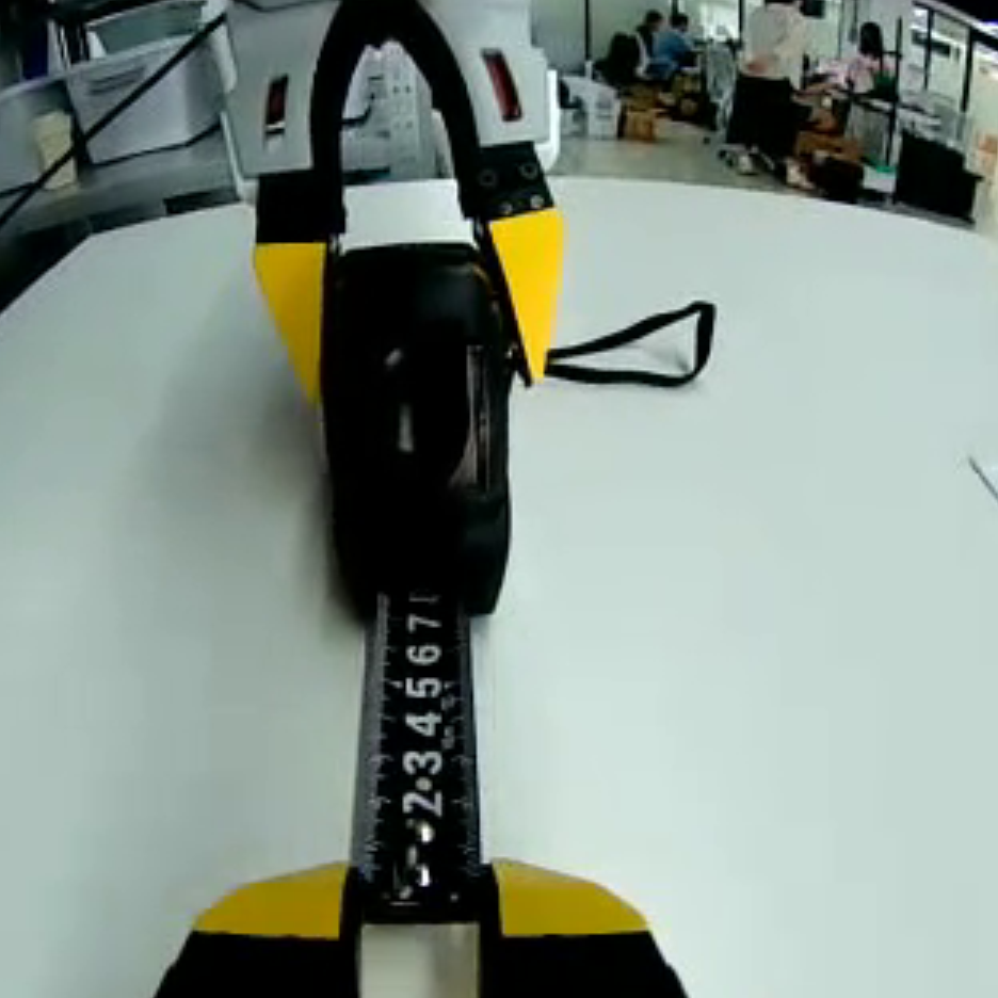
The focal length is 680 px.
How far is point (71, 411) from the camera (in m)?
0.290
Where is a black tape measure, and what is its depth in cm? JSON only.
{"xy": [420, 868], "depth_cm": 11.8}
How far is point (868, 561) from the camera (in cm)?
19.0
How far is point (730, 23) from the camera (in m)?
3.968
